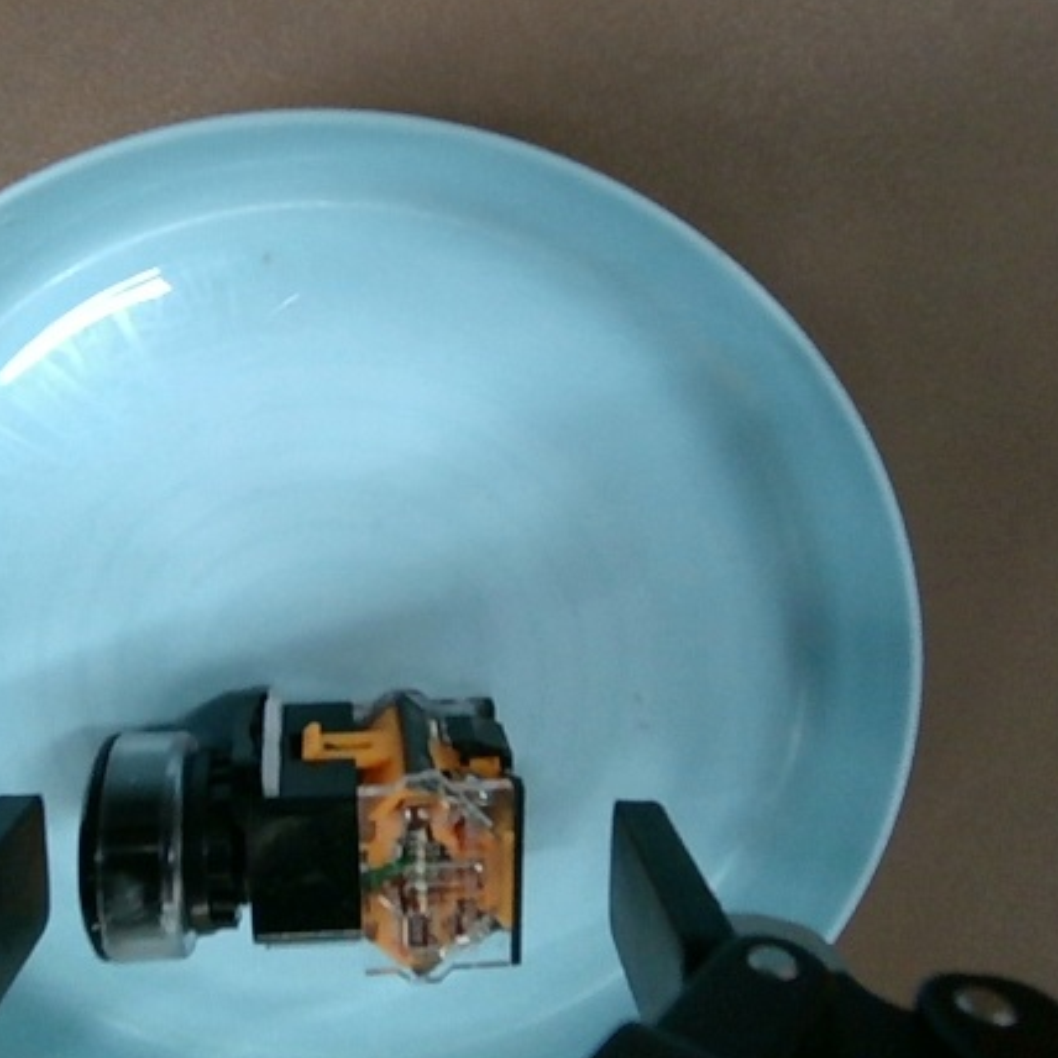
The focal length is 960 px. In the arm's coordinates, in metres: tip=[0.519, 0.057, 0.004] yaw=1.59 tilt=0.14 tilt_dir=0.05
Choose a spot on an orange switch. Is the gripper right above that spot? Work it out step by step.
Orange switch: at (332, 846)
Where the gripper would land: (328, 852)
Offset right in the image: about 0.002 m
Offset up in the image: about 0.015 m
Image right, in the arm's axes = (cos(yaw), sin(yaw)) = (cos(1.59), sin(1.59)) = (-0.019, 1.000)
Image up, in the arm's axes = (-sin(yaw), cos(yaw)) = (-1.000, -0.019)
Move = offset right * image right + offset up * image up = 0.002 * (-0.019, 1.000) + 0.015 * (-1.000, -0.019) = (-0.015, 0.002) m
New position = tip + move = (0.519, 0.057) + (-0.015, 0.002) = (0.504, 0.059) m
Distance to move = sqrt((-0.015)^2 + 0.002^2) = 0.015 m
Lined up (within 0.02 m)? 0.015 < 0.02, so yes
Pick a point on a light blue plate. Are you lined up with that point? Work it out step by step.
Light blue plate: at (332, 381)
Where the gripper would land: (328, 852)
Offset right in the image: about 0.003 m
Offset up in the image: about 0.080 m
Image right, in the arm's axes = (cos(yaw), sin(yaw)) = (cos(1.59), sin(1.59)) = (-0.019, 1.000)
Image up, in the arm's axes = (-sin(yaw), cos(yaw)) = (-1.000, -0.019)
Move = offset right * image right + offset up * image up = 0.003 * (-0.019, 1.000) + 0.080 * (-1.000, -0.019) = (-0.080, 0.001) m
New position = tip + move = (0.519, 0.057) + (-0.080, 0.001) = (0.439, 0.058) m
Distance to move = sqrt((-0.080)^2 + 0.001^2) = 0.080 m
Lined up (within 0.02 m)? 0.080 >= 0.02, so no
